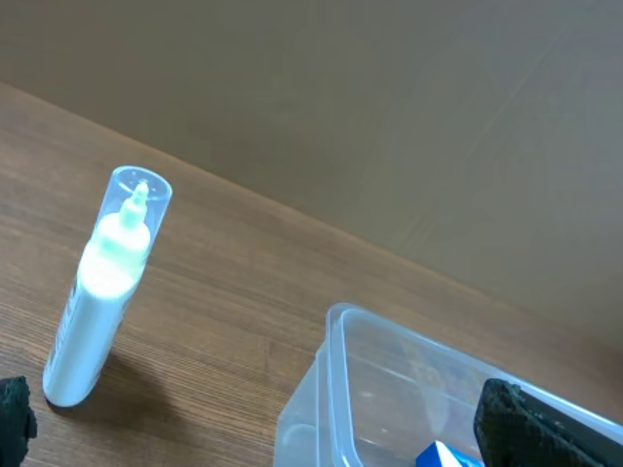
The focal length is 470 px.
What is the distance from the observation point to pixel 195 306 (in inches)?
14.55

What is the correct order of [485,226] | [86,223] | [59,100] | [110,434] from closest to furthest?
[110,434] < [86,223] < [59,100] < [485,226]

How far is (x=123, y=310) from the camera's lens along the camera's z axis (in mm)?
222

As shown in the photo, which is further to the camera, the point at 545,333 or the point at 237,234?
the point at 545,333

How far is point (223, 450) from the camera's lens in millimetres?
275

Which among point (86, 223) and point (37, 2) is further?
point (37, 2)

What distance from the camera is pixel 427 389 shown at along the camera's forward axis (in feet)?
1.03

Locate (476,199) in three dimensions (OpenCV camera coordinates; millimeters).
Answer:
(214, -45, 637)

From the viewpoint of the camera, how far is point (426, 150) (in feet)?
1.96

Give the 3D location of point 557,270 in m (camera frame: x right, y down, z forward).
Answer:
(0.349, 0.053, 0.703)

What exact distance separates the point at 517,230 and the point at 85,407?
0.59 m

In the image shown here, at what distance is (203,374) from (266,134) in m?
0.34

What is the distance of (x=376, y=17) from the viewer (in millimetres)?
517

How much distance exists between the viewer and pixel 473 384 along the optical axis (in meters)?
0.31

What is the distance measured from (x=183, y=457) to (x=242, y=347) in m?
0.11

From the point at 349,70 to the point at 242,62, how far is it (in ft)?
0.41

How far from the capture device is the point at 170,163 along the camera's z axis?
56.3cm

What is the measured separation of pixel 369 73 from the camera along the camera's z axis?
0.55 meters

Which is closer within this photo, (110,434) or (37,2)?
(110,434)

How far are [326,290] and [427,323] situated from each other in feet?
0.44

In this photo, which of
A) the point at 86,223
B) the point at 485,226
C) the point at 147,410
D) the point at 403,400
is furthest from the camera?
the point at 485,226

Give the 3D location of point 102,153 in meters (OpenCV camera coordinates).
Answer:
(-0.237, -0.091, 0.501)

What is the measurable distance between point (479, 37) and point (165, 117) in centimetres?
37.1
